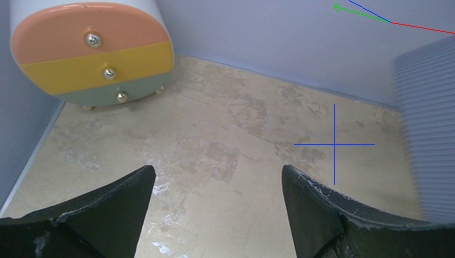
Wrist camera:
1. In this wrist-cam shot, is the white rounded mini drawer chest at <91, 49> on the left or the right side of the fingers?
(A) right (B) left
B
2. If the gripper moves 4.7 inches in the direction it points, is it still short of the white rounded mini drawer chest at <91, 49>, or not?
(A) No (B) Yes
B
